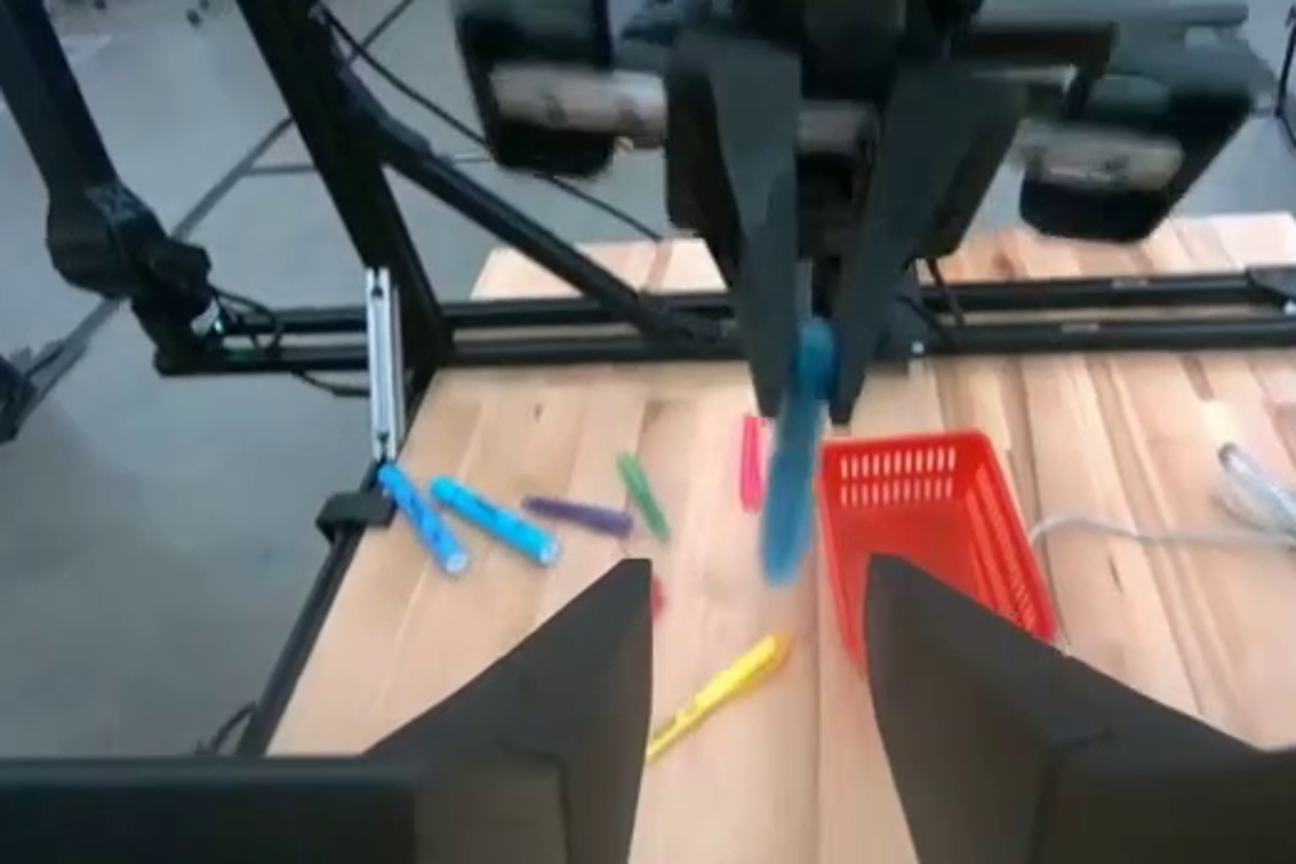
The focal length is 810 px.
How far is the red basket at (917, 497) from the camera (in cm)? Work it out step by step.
Physical span: about 12.3 cm
Opposite edges: (828, 556), (1020, 527)
Span in pixels = sqrt((1020 - 828)^2 + (556 - 527)^2) = 194 px
Distance = focal length * physical span / span in pixels = 810 * 12.3 / 194 = 51.4 cm
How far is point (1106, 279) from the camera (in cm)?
67.2
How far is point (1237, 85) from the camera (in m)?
0.180
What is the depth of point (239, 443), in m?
1.938
